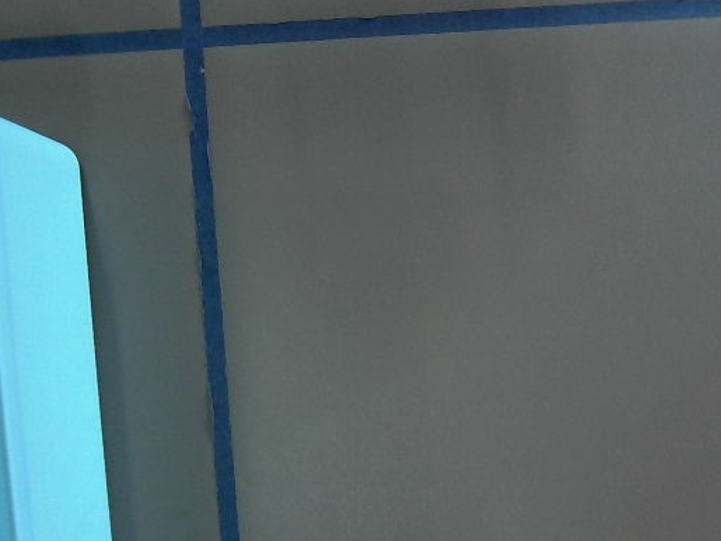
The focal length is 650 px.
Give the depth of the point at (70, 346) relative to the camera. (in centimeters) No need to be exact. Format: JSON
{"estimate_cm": 31}
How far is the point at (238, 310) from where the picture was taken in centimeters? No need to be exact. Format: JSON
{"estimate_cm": 34}
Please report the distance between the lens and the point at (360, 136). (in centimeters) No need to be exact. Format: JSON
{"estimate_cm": 33}
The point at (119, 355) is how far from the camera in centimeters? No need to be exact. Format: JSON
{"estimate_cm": 34}
